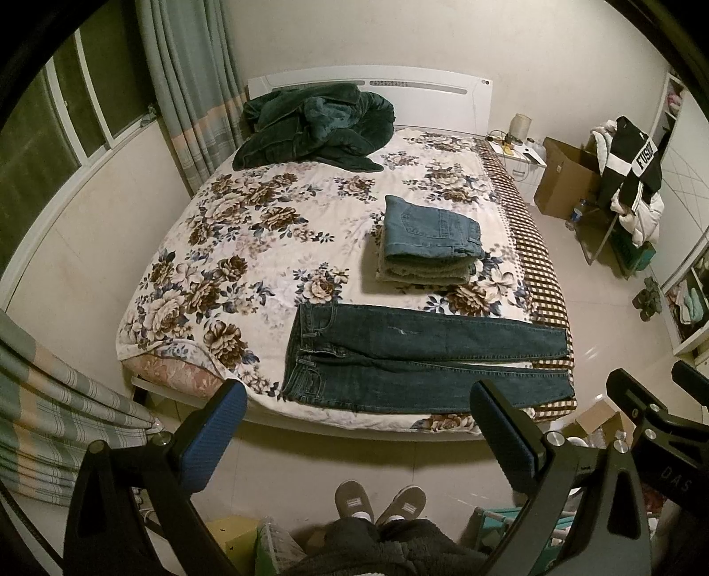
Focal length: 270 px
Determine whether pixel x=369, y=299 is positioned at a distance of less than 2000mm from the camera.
Yes.
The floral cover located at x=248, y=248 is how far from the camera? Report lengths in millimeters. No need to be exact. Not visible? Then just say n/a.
980mm.
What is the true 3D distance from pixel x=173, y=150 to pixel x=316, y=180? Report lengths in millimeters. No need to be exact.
983mm.
